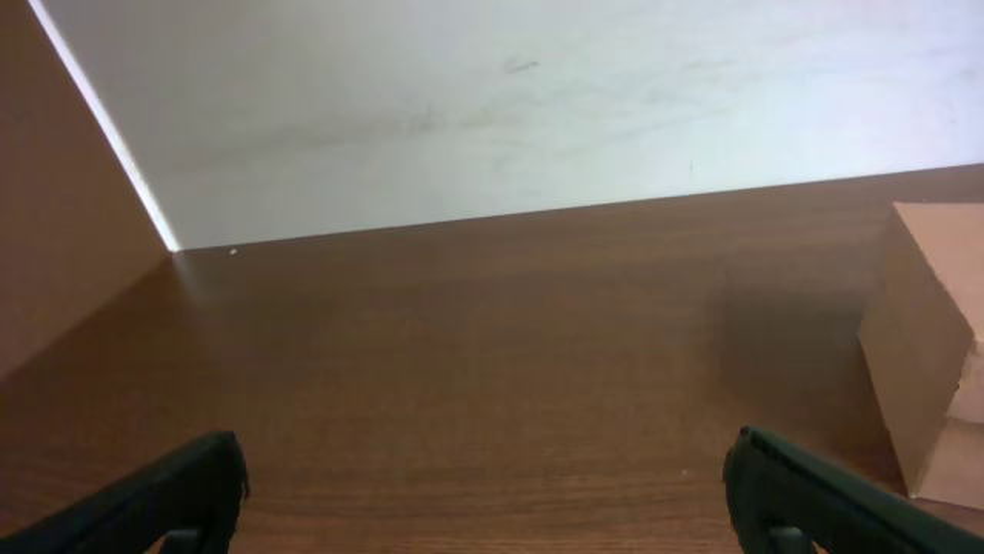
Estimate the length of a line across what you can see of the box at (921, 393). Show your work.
True span ≈ 15.7 cm
Edges: (921, 205), (921, 496)
Apparent span = 496 − 205 = 291 px
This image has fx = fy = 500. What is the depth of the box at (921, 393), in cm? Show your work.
Distance from the camera = focal length × true span ÷ apparent span = 500 × 15.7 ÷ 291 = 27.0 cm
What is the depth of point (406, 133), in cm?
59.5
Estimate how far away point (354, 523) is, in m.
0.28
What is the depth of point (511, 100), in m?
0.57
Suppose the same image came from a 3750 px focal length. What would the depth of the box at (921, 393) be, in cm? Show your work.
Distance from the camera = focal length × true span ÷ apparent span = 3750 × 15.7 ÷ 291 = 202.3 cm
